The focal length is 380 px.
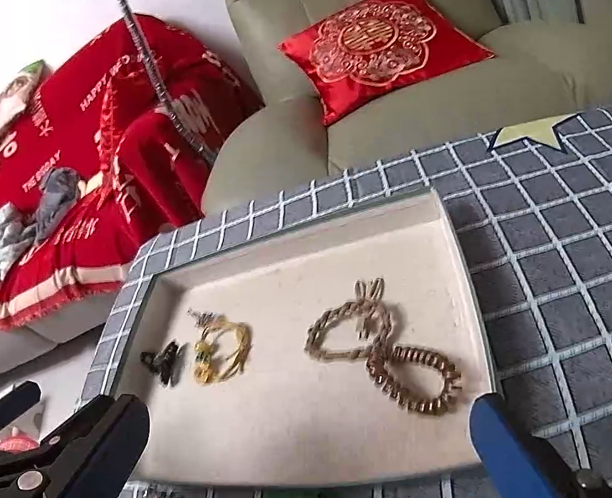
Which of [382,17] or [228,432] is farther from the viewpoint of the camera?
[382,17]

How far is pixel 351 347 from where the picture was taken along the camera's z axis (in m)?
0.25

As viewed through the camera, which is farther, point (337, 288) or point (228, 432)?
point (337, 288)

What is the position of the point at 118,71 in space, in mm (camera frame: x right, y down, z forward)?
(-717, -707, 1242)

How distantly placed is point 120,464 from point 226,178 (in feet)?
2.15

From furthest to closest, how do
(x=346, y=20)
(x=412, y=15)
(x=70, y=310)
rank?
1. (x=70, y=310)
2. (x=346, y=20)
3. (x=412, y=15)

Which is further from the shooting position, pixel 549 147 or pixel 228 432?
pixel 549 147

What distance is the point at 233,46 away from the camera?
56.63 inches

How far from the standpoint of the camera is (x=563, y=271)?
222 millimetres

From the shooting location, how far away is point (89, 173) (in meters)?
1.41

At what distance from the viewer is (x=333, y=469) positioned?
197 mm

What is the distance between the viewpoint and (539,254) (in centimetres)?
24.0

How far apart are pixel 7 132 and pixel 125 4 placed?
1246mm

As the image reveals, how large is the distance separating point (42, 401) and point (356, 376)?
5.647 ft

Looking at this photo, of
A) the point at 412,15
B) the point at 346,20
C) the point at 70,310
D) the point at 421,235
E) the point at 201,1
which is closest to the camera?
the point at 421,235

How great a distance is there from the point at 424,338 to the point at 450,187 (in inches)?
6.30

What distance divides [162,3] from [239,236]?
1456mm

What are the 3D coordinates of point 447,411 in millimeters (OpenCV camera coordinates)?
(81, 90, 192)

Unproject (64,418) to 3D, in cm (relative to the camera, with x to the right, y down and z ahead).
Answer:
(-96.1, 63.6, 117.5)

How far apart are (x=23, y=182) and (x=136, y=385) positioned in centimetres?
168.1

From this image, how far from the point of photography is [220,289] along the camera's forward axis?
1.195 feet

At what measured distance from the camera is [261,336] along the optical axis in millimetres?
296

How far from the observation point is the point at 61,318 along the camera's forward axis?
1160 mm
